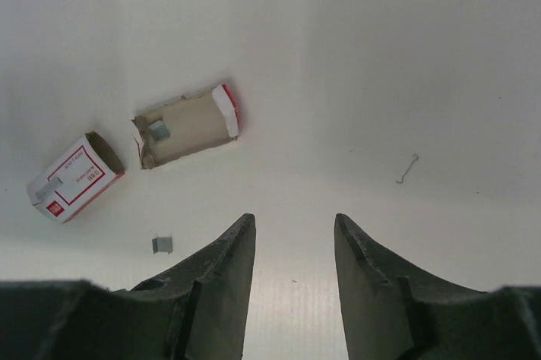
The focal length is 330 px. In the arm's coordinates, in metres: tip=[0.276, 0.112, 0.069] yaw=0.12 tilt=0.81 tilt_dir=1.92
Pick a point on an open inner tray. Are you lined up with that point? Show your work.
Open inner tray: pixel (186, 129)
Spot straight below the gripper: (318, 198)
Offset right in the image: about -0.092 m
Offset up in the image: about 0.045 m
Image right, in the arm's axes = (cos(yaw), sin(yaw)) = (cos(0.12), sin(0.12)) = (0.993, 0.120)
Image up, in the arm's axes = (-sin(yaw), cos(yaw)) = (-0.120, 0.993)
Move = offset right * image right + offset up * image up = -0.092 * (0.993, 0.120) + 0.045 * (-0.120, 0.993) = (-0.097, 0.034) m
Target = tip + move = (0.276, 0.112) + (-0.097, 0.034) = (0.179, 0.146) m
Distance to move = sqrt((-0.097)^2 + 0.034^2) = 0.103 m
Lined up (within 0.02 m)? 0.103 >= 0.02, so no
